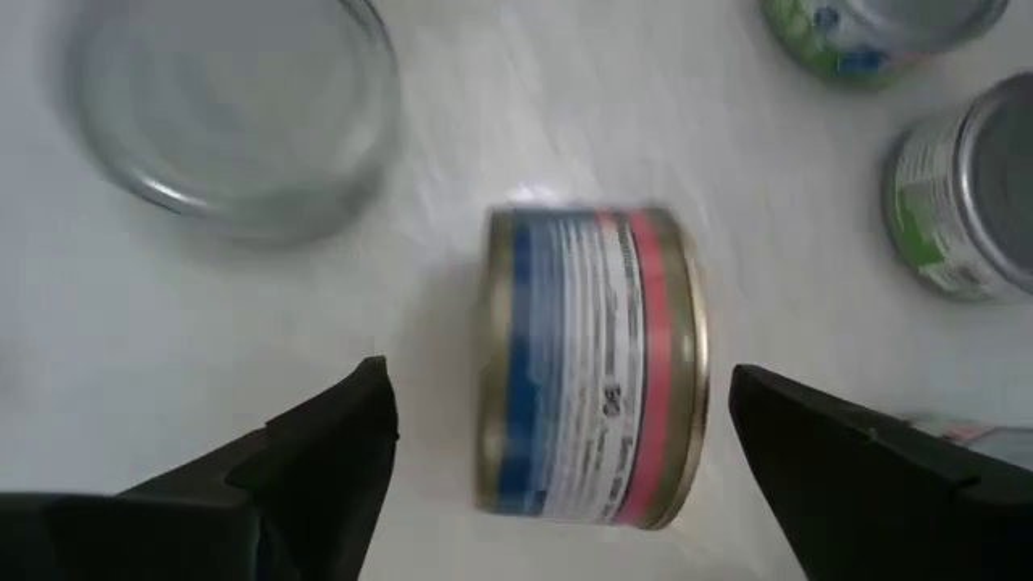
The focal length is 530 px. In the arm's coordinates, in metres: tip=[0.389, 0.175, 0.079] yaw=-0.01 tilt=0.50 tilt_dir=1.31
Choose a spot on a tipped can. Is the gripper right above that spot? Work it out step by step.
Tipped can: pixel (594, 363)
Going straight down, the gripper lands at: (574, 382)
Error right in the image: about 0.005 m
Error up in the image: about 0.004 m
Image right, in the arm's axes = (cos(yaw), sin(yaw)) = (cos(-0.01), sin(-0.01)) = (1.000, -0.010)
Image up, in the arm's axes = (-sin(yaw), cos(yaw)) = (0.010, 1.000)
Move = error right * image right + error up * image up = 0.005 * (1.000, -0.010) + 0.004 * (0.010, 1.000) = (0.005, 0.004) m
Goal = tip + move = (0.389, 0.175) + (0.005, 0.004) = (0.394, 0.179) m
Length of the move = sqrt(0.005^2 + 0.004^2) = 0.006 m
Lined up (within 0.02 m)? 0.006 < 0.02, so yes
